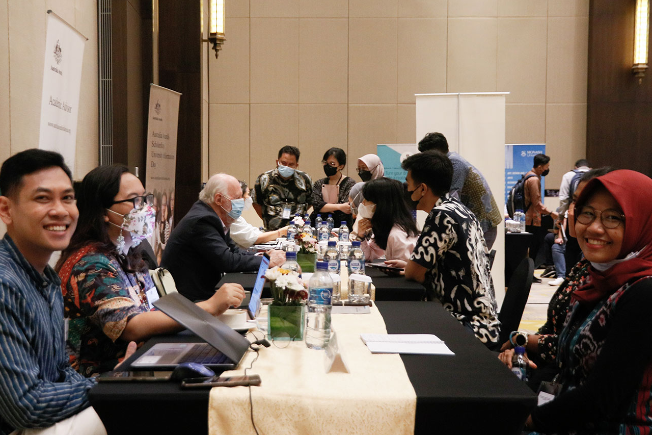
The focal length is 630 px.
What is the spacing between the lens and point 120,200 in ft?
7.12

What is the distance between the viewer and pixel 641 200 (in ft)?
5.73

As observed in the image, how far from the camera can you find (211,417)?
4.87 ft

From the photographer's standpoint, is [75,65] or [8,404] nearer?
[8,404]

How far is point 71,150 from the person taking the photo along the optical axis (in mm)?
3847

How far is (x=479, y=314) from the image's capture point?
2.83m

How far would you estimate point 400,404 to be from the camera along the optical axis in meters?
1.50

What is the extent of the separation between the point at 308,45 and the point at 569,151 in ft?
13.9

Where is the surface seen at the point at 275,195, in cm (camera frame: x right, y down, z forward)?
(-49, -21, 602)

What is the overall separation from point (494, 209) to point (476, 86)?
184 inches

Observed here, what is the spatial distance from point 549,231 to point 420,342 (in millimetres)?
7450

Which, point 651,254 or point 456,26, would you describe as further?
point 456,26

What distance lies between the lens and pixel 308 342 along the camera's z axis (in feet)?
6.42

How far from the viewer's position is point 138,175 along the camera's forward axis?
5.82 meters

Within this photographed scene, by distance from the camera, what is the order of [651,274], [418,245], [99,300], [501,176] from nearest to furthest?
[651,274]
[99,300]
[418,245]
[501,176]

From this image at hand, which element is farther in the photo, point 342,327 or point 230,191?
point 230,191

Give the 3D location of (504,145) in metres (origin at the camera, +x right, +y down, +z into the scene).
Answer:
(1.75, -0.71, 6.29)

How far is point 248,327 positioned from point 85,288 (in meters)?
0.55

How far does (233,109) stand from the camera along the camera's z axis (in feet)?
31.0

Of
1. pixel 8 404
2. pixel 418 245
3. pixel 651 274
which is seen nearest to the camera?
pixel 8 404

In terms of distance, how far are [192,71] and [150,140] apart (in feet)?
5.54

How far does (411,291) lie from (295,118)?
6.78 meters

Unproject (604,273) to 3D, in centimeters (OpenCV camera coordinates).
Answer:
(77, 15, 179)
